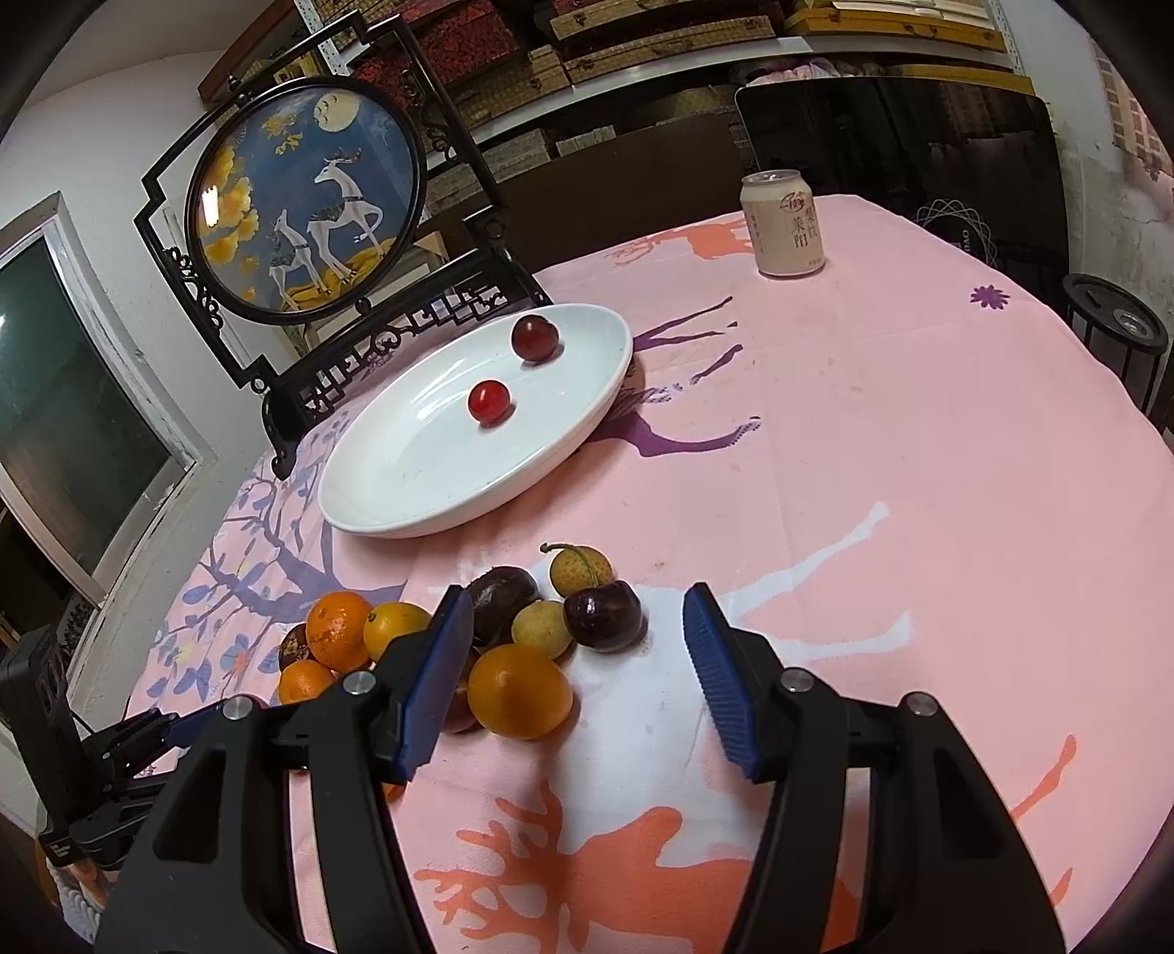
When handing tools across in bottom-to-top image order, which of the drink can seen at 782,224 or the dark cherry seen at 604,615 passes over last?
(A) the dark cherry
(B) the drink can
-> (B)
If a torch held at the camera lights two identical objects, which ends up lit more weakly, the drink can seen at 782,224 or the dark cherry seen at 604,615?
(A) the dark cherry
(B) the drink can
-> (B)
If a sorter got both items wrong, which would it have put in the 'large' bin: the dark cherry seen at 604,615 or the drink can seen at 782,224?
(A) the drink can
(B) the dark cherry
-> (B)
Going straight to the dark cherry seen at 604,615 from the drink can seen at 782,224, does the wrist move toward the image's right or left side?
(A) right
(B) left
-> (B)
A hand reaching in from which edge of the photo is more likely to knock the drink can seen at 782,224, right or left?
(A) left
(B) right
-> (B)
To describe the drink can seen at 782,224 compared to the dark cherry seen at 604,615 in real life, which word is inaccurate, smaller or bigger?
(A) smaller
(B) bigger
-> (A)
